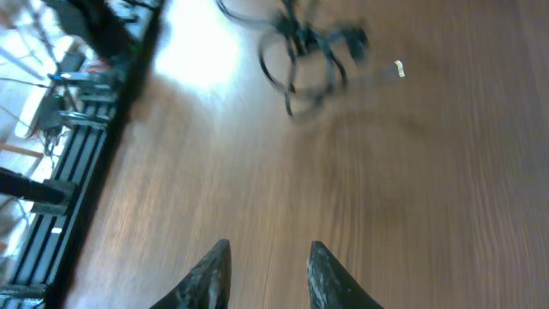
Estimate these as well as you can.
The surface at (241, 181) lies at roughly thirty-seven centimetres from the camera.
Relative to the camera, the surface at (362, 75) sits at a depth of forty-two centimetres.
Along the camera's viewing axis, the surface at (367, 202) is thirty-five centimetres out.
Looking through the camera, the surface at (27, 292) is about thirty-two centimetres away.
The real-world distance between the surface at (27, 292) and the surface at (367, 202) is approximately forty-two centimetres.
